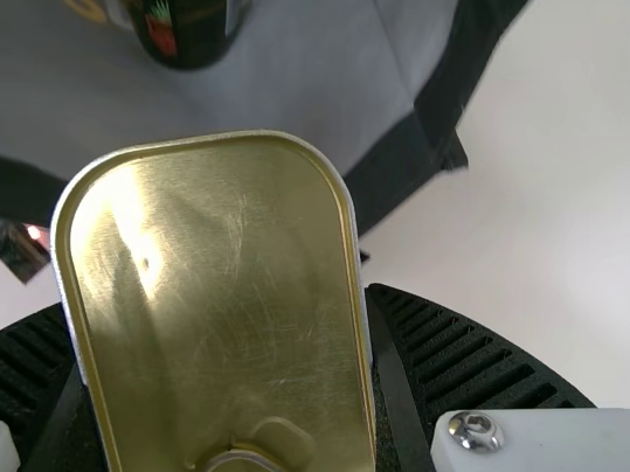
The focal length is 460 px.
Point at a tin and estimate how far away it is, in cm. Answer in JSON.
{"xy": [222, 326], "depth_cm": 8.7}
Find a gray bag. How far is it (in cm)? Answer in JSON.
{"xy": [316, 85], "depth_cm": 28.4}
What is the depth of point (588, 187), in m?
0.304
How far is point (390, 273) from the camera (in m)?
0.285
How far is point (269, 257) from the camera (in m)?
0.087
